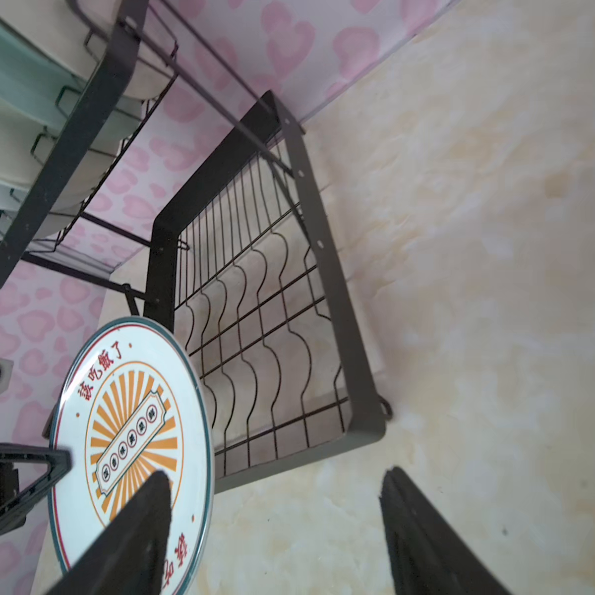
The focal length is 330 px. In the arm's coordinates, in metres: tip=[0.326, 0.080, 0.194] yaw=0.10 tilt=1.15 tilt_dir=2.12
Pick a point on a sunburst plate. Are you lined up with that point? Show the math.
Sunburst plate: at (129, 428)
Going straight down, the gripper lands at: (470, 489)
Gap right in the image ≈ -0.165 m
Gap up in the image ≈ 0.037 m
Image right, in the arm's axes = (cos(yaw), sin(yaw)) = (cos(0.10), sin(0.10)) = (0.995, 0.100)
Image up, in the arm's axes = (-sin(yaw), cos(yaw)) = (-0.100, 0.995)
Move = gap right * image right + gap up * image up = -0.165 * (0.995, 0.100) + 0.037 * (-0.100, 0.995) = (-0.168, 0.020) m
New position = tip + move = (0.326, 0.080) + (-0.168, 0.020) = (0.158, 0.100) m
Distance to move = sqrt((-0.168)^2 + 0.020^2) = 0.169 m
Lined up (within 0.02 m)? 0.169 >= 0.02, so no
